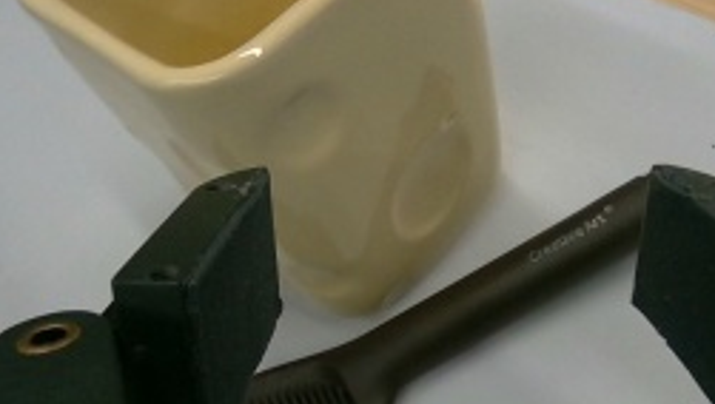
pixel (388, 291) distance from viewpoint (inches) = 7
cup pixel = (283, 66)
